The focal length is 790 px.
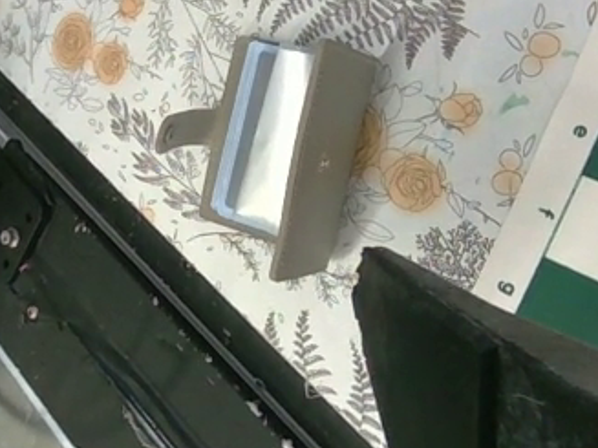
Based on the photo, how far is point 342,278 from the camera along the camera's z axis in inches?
16.16

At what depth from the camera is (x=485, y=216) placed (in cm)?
37.5

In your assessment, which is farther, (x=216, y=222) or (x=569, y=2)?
(x=216, y=222)

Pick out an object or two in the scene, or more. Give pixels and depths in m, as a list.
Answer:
- card holder [284, 149]: 0.392 m

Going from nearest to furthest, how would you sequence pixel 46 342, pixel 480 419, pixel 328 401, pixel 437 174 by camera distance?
pixel 480 419, pixel 437 174, pixel 328 401, pixel 46 342

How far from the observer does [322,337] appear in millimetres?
416

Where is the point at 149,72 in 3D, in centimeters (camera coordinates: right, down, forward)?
(-9.2, -9.3, 47.4)

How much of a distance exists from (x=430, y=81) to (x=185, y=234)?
0.164 meters

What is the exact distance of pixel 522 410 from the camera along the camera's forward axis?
9.3 cm

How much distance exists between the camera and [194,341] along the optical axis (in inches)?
18.13

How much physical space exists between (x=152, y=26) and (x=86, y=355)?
0.696 feet

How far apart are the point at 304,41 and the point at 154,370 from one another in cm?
21.1

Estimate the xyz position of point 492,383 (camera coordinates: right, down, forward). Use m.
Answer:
(0.022, 0.018, 0.100)

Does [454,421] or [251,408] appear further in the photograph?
[251,408]

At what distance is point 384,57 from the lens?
1.305 ft

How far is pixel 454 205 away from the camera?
0.383 m

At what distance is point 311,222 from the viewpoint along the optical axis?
392 millimetres

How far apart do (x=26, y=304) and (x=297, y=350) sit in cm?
21.0
